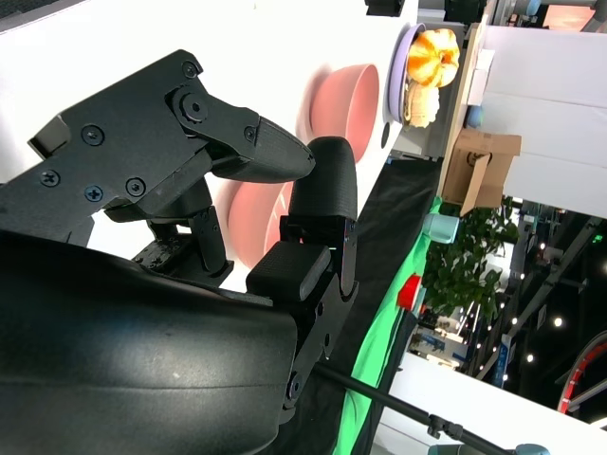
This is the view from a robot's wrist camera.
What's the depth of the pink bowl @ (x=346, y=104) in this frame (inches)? Approximately 15.4 in.
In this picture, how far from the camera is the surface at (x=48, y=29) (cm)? The camera is 16.2 cm from the surface at (x=48, y=29).
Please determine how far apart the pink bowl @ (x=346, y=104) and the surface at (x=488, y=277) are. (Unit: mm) I get 3921 mm.
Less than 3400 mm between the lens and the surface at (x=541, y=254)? No
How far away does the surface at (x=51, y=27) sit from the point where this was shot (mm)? I'd say 163 mm.
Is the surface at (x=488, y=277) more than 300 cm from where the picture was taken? Yes
